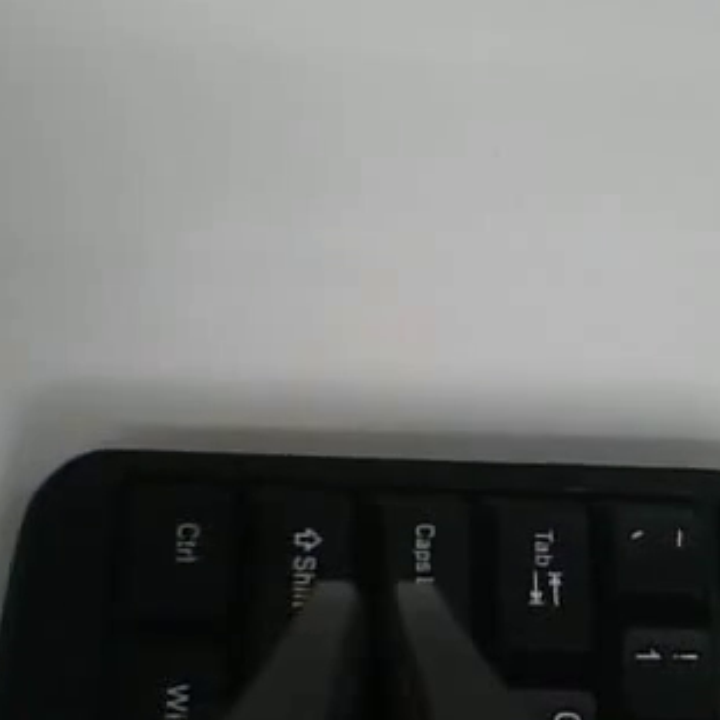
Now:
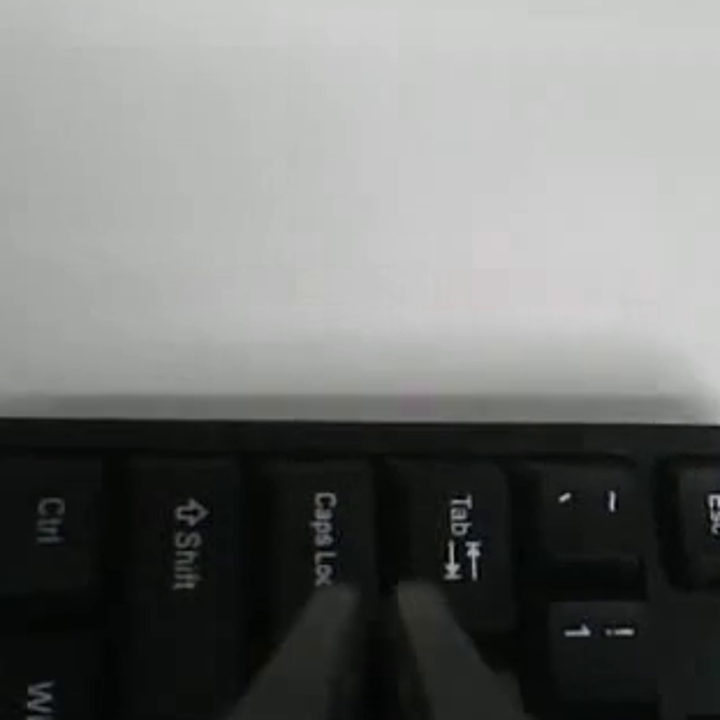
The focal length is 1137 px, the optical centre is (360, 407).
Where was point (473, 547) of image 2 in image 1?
[555, 577]
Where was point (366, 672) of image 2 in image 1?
on the gripper
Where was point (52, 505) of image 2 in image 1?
[188, 529]
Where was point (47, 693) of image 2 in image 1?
[184, 694]
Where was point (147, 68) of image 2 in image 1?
[263, 134]
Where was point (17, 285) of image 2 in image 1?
[148, 329]
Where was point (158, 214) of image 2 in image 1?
[272, 266]
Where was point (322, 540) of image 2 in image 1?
[422, 567]
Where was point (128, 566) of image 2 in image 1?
[253, 584]
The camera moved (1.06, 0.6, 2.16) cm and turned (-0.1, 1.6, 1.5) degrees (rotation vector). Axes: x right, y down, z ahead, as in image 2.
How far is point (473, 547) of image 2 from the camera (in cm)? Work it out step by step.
Match in image 1: (555, 577)
Lens distortion: small
With the camera's turn undone = (555, 577) rotated by (0.1, -1.6, -1.5) degrees = (527, 569)
Parallax in x = 527 - 473 = 54 px
Pixels from centre = 527 - 360 = 167 px
Depth = (focal length * move right - pixels from centre * move ahead) / parallax = (1137 * 1.06 - 167 * 2.16) / 54 = (1205.22 - 360.72) / 54 = 844.5 / 54 = 15.6 cm
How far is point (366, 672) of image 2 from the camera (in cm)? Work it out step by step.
Match in image 1: it moves with the camera, so can't triangulate
Estimated depth ~ 10.2 cm
